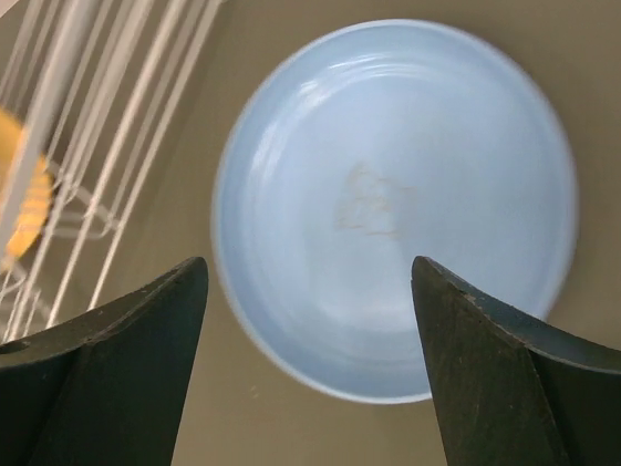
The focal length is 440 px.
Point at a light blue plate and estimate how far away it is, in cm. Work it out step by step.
Position in the image: (397, 142)
Edge pixels: (236, 313), (544, 98)
Apparent span = √((544 - 236)² + (313 - 98)²) = 376 px
Real span ≈ 19.8 cm
Depth = focal length × real span / apparent span = 440 × 19.8 / 376 = 23.2 cm
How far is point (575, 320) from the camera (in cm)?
19.7
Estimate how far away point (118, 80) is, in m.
0.392
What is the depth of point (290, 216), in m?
0.267
